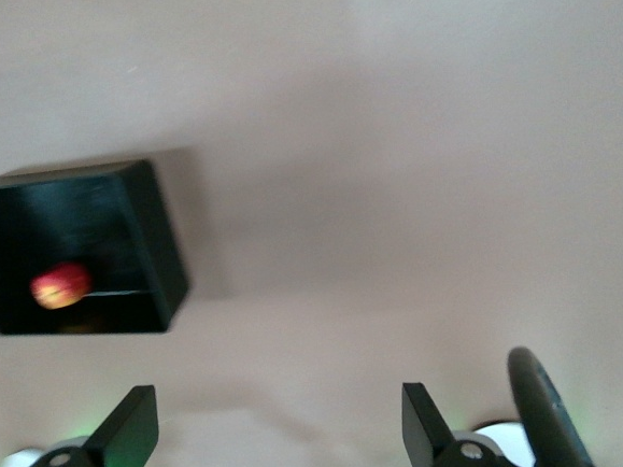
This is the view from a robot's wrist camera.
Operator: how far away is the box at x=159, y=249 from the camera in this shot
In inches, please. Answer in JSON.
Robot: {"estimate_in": 22.8}
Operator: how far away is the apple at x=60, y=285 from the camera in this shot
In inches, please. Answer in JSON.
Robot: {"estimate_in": 25.2}
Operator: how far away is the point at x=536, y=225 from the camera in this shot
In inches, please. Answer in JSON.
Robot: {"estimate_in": 21.4}
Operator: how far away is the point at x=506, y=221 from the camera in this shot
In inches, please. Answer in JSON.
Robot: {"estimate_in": 21.6}
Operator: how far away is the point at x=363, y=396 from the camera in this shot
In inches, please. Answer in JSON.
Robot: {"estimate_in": 28.0}
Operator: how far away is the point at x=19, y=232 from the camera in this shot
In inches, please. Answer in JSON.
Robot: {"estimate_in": 26.2}
